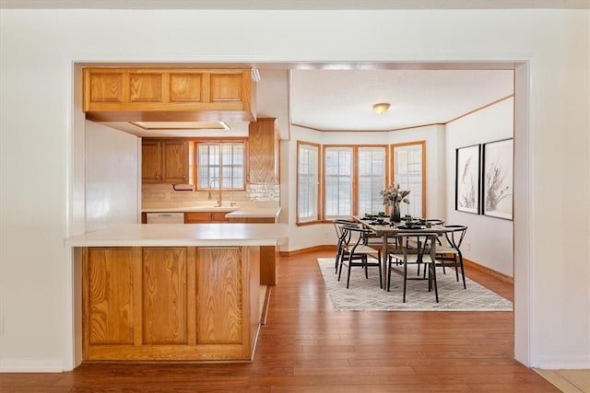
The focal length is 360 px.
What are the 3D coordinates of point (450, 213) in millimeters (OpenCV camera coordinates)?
(2864, 323, 6605)

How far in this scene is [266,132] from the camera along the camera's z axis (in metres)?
5.11

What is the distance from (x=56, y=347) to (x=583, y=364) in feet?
11.9

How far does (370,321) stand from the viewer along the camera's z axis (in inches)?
132

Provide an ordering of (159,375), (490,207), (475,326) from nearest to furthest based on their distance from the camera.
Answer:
(159,375) < (475,326) < (490,207)

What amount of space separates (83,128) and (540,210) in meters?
3.33

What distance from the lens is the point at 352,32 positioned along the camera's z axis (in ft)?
8.09

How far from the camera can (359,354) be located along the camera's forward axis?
268 centimetres

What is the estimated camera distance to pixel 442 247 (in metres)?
4.73

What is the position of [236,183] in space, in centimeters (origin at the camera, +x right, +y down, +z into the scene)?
(-115, -25, 702)

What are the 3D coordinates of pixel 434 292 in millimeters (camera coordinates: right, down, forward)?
(1666, 1144, 4273)

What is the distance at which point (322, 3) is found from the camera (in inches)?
92.3

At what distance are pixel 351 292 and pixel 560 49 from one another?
307 cm

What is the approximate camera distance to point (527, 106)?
249 centimetres

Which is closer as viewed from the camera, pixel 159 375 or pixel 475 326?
pixel 159 375

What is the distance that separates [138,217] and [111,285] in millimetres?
1513

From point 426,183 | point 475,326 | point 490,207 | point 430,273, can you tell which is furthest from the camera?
point 426,183

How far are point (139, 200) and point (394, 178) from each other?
17.1 ft

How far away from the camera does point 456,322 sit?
334 cm

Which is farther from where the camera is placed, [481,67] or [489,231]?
[489,231]

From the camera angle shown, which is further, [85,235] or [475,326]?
[475,326]

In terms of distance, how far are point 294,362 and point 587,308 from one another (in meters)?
2.09

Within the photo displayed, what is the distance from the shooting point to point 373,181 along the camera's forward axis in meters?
7.65
